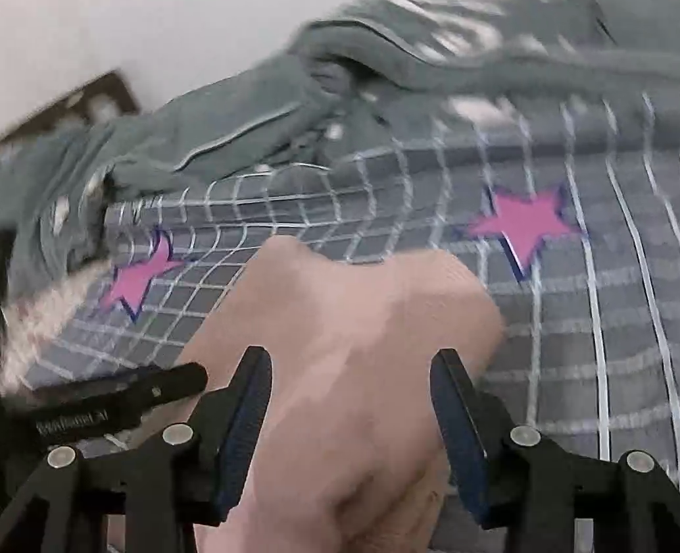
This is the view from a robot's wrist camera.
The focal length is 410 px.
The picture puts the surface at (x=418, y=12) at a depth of 0.461 m.
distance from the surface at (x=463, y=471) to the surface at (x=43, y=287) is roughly 0.868 m
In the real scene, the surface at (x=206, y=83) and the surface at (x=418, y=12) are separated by 0.687 m, point to point.
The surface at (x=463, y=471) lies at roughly 0.079 m from the camera.
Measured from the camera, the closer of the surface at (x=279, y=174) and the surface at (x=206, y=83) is the surface at (x=279, y=174).
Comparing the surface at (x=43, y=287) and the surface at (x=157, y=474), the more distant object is the surface at (x=43, y=287).
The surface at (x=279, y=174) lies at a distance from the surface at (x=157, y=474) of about 0.426 m.
